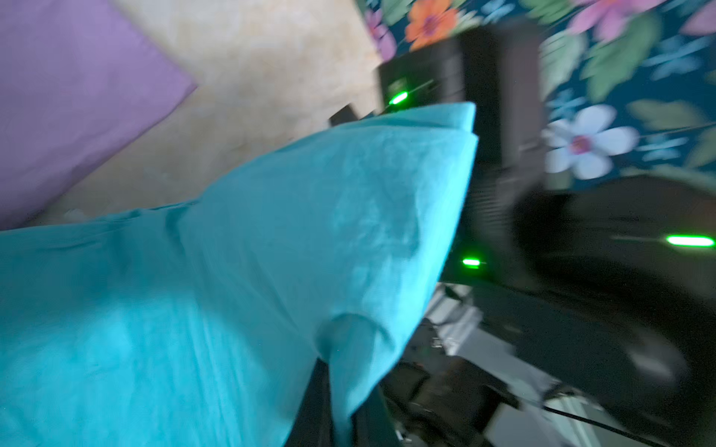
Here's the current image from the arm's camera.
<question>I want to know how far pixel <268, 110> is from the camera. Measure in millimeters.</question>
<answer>It's roughly 332mm from the lens.</answer>
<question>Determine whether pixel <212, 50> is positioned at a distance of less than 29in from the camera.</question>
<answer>Yes</answer>
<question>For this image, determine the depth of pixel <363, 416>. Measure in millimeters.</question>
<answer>65mm, roughly.</answer>
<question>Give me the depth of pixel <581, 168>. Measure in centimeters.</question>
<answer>Around 35.3cm.</answer>
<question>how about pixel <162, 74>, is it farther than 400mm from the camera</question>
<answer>No</answer>
